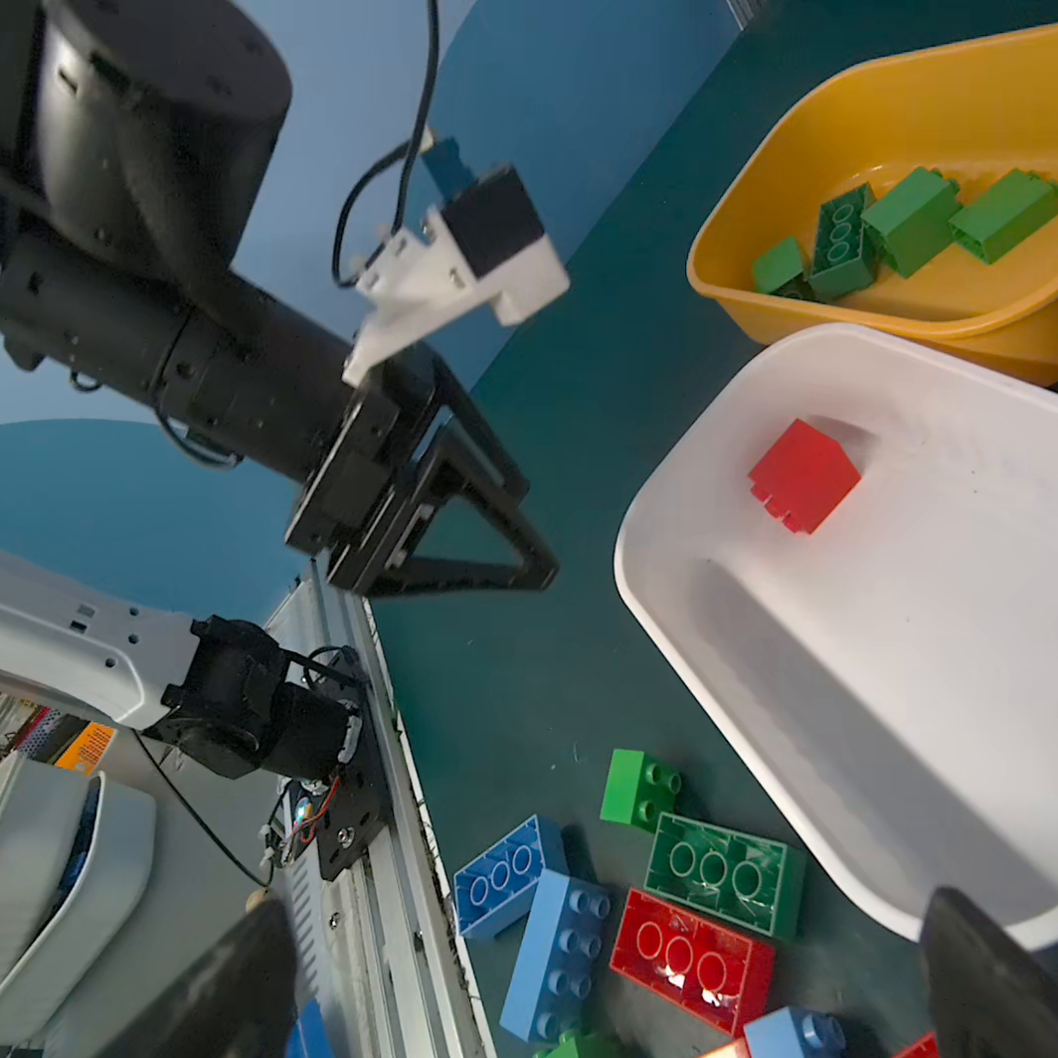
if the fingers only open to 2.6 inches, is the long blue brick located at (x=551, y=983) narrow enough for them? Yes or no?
Yes.
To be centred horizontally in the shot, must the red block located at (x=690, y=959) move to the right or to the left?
left
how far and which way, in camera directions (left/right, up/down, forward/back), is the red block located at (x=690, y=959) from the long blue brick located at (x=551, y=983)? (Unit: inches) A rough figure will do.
2 right; 1 up; 1 back
